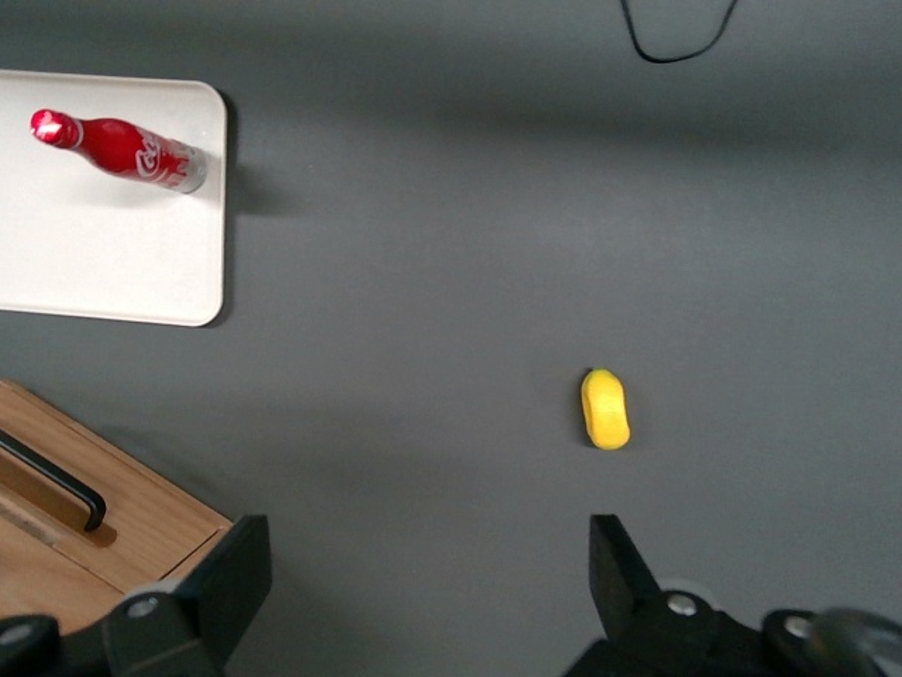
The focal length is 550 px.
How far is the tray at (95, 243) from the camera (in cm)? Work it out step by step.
Physical span ≈ 26.6 cm
Edge pixels: (108, 317), (113, 78)
Span in the image = √((113 - 108)² + (317 - 78)²) = 239 px
Distance from the camera = focal length · physical span / span in the image = 550 · 26.6 / 239 = 61.2 cm
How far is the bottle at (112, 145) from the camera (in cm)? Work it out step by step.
Physical span ≈ 17.1 cm
Edge pixels: (32, 115), (203, 179)
Span in the image = √((203 - 32)² + (179 - 115)²) = 183 px
Distance from the camera = focal length · physical span / span in the image = 550 · 17.1 / 183 = 51.4 cm
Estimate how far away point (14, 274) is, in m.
0.63
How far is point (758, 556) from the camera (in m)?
0.61
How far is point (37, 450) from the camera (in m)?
0.56
